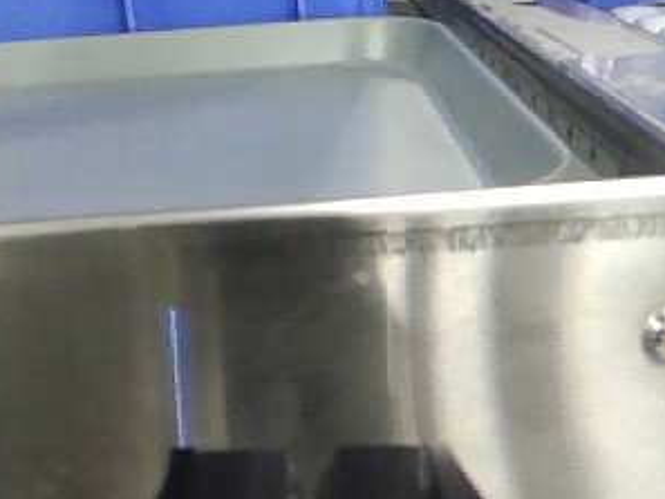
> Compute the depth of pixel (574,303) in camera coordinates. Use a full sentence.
Looking through the camera, pixel (574,303) is about 7.4 inches away.
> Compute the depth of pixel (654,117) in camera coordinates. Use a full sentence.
Looking through the camera, pixel (654,117) is about 8.7 inches away.
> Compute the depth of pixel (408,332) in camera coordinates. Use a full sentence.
Looking through the camera, pixel (408,332) is about 7.7 inches away.
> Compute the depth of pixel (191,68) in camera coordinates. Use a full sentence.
Looking through the camera, pixel (191,68) is about 16.4 inches away.
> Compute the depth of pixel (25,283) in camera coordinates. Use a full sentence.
Looking through the camera, pixel (25,283) is about 6.9 inches away.
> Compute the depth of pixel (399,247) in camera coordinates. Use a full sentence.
Looking through the camera, pixel (399,247) is about 7.3 inches away.
